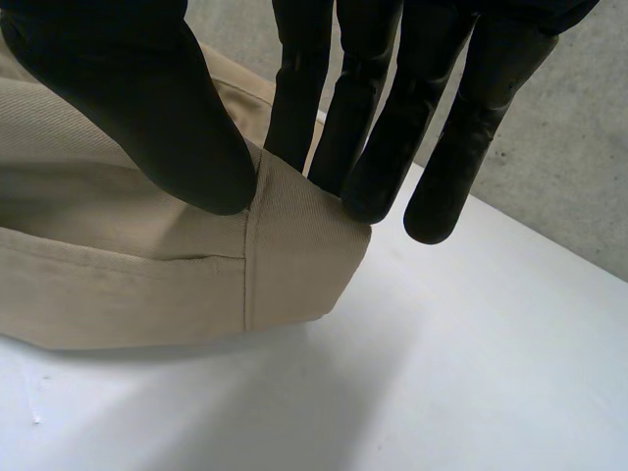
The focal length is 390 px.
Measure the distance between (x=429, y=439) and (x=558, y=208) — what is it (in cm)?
50.9

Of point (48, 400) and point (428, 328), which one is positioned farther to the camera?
point (428, 328)

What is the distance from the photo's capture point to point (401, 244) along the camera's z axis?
0.363m

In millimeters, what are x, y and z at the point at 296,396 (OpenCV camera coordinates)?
(-7, 80, 187)

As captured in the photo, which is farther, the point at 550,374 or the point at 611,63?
the point at 611,63

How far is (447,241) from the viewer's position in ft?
1.377

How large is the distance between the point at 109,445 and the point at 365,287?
0.186 m

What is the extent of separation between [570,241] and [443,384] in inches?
18.46

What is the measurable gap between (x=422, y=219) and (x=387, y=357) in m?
0.137

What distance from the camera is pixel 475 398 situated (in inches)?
9.13

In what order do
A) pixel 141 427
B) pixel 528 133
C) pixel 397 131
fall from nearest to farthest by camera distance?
1. pixel 397 131
2. pixel 141 427
3. pixel 528 133

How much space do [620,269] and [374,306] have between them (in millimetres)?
493

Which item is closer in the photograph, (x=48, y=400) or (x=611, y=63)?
(x=48, y=400)

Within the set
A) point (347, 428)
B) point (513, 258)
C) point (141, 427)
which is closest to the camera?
point (141, 427)

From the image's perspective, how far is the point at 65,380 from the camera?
0.153m

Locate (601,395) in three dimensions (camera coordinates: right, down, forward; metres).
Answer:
(0.219, 0.123, 0.288)

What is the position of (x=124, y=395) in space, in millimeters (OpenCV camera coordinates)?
(-76, 67, 156)

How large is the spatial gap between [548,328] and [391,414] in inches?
8.83

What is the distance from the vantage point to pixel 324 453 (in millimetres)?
169

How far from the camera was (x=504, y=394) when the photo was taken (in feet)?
0.803

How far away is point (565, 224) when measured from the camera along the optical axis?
0.574 metres

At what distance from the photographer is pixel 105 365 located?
16.3 cm

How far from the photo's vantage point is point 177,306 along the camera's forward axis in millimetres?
160
